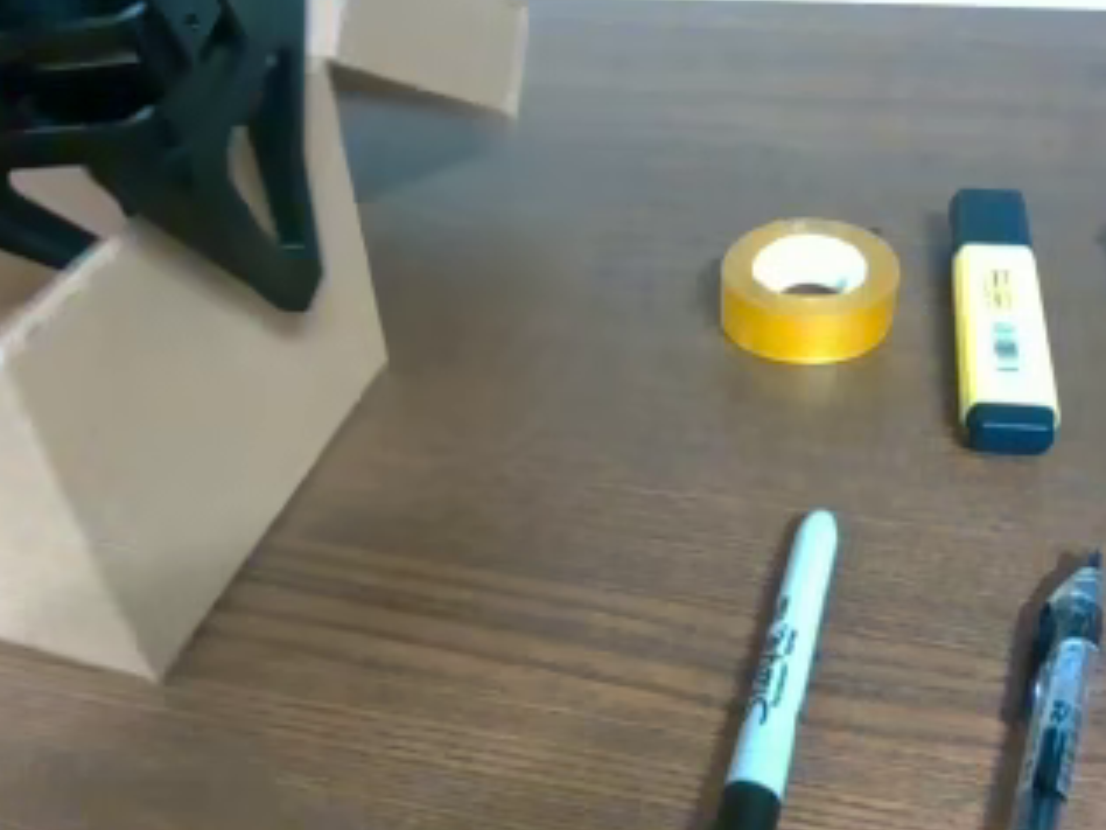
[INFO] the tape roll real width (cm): 5
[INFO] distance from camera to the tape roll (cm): 36
